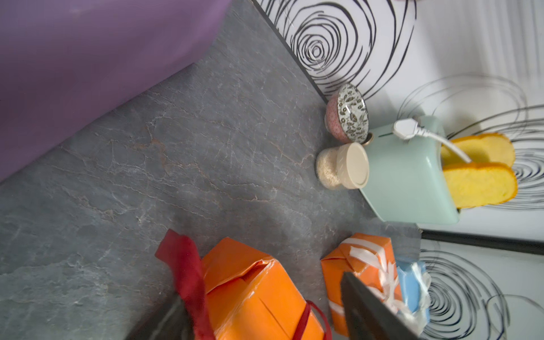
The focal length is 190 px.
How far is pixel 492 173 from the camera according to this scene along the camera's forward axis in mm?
316

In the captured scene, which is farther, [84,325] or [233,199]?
[233,199]

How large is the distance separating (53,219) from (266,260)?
194 mm

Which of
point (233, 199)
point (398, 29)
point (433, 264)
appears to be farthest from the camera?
point (433, 264)

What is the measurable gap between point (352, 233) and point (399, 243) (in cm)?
25.9

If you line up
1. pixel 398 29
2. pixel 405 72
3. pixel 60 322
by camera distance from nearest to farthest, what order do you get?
pixel 60 322 < pixel 398 29 < pixel 405 72

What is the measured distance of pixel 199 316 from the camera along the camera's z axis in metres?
0.104

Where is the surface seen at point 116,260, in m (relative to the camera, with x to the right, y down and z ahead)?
(-0.155, 0.084, 0.192)

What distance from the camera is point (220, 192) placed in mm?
264

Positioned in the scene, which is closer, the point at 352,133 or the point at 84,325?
the point at 84,325

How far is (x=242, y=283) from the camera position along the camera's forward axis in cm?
16.0

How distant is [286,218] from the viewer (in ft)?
1.082

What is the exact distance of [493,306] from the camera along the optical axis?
0.542 m

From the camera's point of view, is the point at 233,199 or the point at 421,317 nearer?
the point at 233,199

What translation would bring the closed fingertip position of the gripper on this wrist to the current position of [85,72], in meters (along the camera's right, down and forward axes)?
(-0.111, -0.107, 0.019)

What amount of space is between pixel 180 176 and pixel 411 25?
0.424 metres

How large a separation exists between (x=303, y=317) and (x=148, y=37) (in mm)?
256

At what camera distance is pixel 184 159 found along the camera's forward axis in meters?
0.240

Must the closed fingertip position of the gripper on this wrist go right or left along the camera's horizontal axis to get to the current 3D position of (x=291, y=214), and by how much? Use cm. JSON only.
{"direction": "right", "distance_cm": 3.7}

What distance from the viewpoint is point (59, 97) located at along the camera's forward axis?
114 millimetres

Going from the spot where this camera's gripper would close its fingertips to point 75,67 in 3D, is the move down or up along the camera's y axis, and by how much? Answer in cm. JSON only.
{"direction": "up", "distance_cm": 10.6}

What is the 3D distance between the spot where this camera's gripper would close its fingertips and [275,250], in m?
0.225

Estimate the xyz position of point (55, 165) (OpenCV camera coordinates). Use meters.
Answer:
(-0.196, -0.006, 0.173)

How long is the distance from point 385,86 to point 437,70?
8.3cm

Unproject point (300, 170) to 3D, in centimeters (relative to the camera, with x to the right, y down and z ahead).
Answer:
(5.8, -0.1, 36.1)

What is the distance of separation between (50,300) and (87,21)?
21.2 centimetres

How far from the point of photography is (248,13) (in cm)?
32.4
